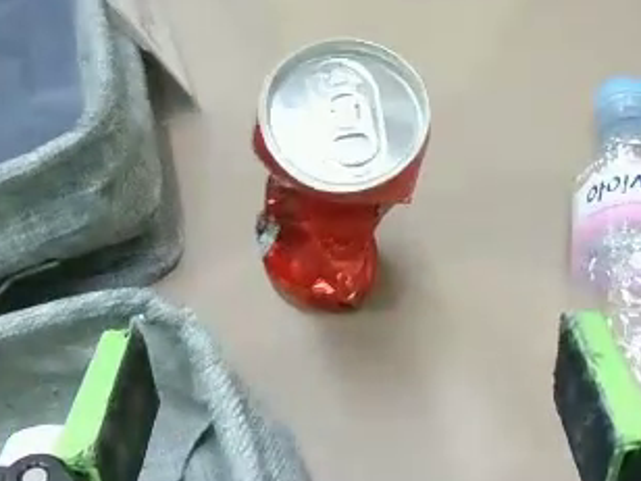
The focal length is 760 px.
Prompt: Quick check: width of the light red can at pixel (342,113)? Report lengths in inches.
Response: 1.8

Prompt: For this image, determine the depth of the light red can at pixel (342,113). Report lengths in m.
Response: 0.226

